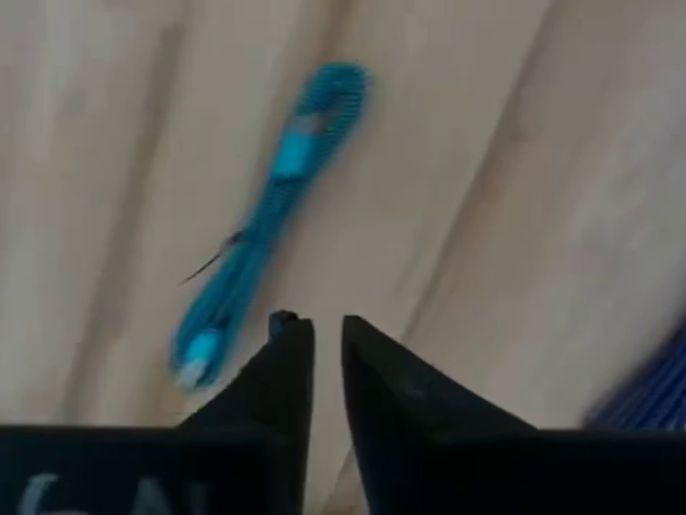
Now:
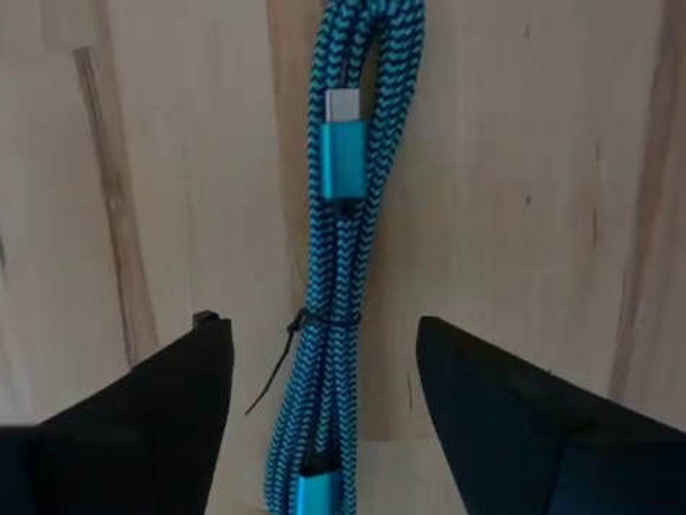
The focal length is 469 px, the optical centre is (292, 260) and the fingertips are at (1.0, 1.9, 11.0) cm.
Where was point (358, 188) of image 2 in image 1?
[301, 171]
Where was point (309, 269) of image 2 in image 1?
[250, 207]
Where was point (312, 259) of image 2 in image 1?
[254, 202]
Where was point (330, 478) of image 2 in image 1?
[219, 333]
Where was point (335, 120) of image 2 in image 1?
[299, 130]
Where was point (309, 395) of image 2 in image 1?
[223, 287]
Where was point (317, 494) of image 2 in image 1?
[207, 342]
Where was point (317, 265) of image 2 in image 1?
[255, 206]
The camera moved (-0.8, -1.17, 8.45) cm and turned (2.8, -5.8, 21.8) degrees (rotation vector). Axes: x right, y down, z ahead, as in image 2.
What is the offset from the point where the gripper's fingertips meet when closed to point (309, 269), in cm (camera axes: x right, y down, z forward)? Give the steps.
Match in image 1: (250, 207)
Lens distortion: small
With the camera's turn undone = (250, 207) rotated by (-2.8, 5.8, -21.8) degrees = (284, 240)
Disparity in y = 240 - 269 = -29 px
Pixels from centre = 240 - 260 = -20 px
Depth = (focal length * move down - pixels from centre * move ahead) / disparity = (469 * (-1.17) - (-20) * 8.45) / (-29) = (-548.73 - (-169)) / (-29) = -379.73 / (-29) = 13.1 cm
Right of the camera = (x - centre x) * depth / focal length = (309 - 292) * 13.1 / 469 = 0.5 cm
Down from the camera = (y - centre y) * depth / focal length = (269 - 260) * 13.1 / 469 = 0.3 cm
Offset = (right, down, depth) - fingertips = (0.5, 0.3, 13.1) - (1.0, 1.9, 11.0) = (-0.5, -1.6, 2.1) cm
Between the fingers? no
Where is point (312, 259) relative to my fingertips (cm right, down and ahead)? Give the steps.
Match in image 1: (254, 202)
Lens distortion: small
With the camera's turn undone = (254, 202) rotated by (-2.8, 5.8, -21.8) degrees = (286, 234)
Disparity in x = 286 - 312 = -26 px
Pixels from centre = 286 - 292 = -6 px
Depth = (focal length * move right - pixels from centre * move ahead) / disparity = (469 * (-0.8) - (-6) * 8.45) / (-26) = (-375.2 - (-50.7)) / (-26) = -324.5 / (-26) = 12.5 cm
Right of the camera = (x - centre x) * depth / focal length = (312 - 292) * 12.5 / 469 = 0.5 cm
Down from the camera = (y - centre y) * depth / focal length = (259 - 260) * 12.5 / 469 = 0.0 cm
Offset = (right, down, depth) - fingertips = (0.5, 0.0, 12.5) - (1.0, 1.9, 11.0) = (-0.5, -1.9, 1.5) cm
Between the fingers? no
